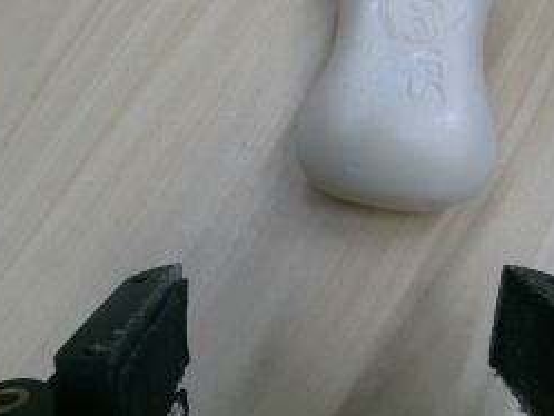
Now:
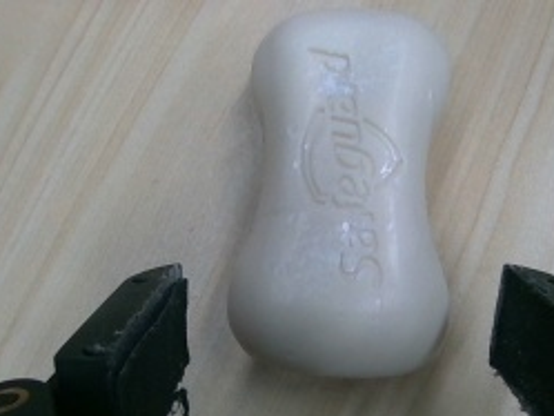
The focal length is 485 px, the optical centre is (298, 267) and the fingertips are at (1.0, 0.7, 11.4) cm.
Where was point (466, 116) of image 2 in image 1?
[520, 11]
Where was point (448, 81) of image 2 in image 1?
out of view
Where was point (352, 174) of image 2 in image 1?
[423, 18]
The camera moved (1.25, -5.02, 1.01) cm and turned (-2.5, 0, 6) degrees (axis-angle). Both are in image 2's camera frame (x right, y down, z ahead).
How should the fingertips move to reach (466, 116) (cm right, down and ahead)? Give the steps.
In image 1: (520, 11)
Lens distortion: small
With the camera's turn undone = (520, 11) rotated by (2.5, 0, -6) degrees = (496, -39)
Disparity in y = -39 - 116 = -155 px
Pixels from centre = -39 - 267 = -306 px
Depth = (focal length · move down - pixels from centre · move ahead) / disparity = (485 · (-5.02) - (-306) · 1.01) / (-155) = (-2434.7 - (-309.06)) / (-155) = -2125.64 / (-155) = 13.7 cm
Right of the camera = (x - centre x) · depth / focal length = (466 - 298) · 13.7 / 485 = 4.7 cm
Down from the camera = (y - centre y) · depth / focal length = (116 - 267) · 13.7 / 485 = -4.3 cm
From the fingertips = (right, down, depth) - fingertips = (4.7, -4.3, 13.7) - (1.0, 0.7, 11.4) = (3.7, -5.0, 2.3) cm
Between the fingers? no
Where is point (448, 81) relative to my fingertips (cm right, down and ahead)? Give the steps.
In image 1: out of view, so can't triangulate
Depth by eye ≈ 12.1 cm
Right of the camera = (x - centre x) · depth / focal length = (448 - 298) · 12.1 / 485 = 3.7 cm
Down from the camera = (y - centre y) · depth / focal length = (81 - 267) · 12.1 / 485 = -4.6 cm
From the fingertips = (right, down, depth) - fingertips = (3.7, -4.6, 12.1) - (1.0, 0.7, 11.4) = (2.7, -5.3, 0.7) cm
Between the fingers? no
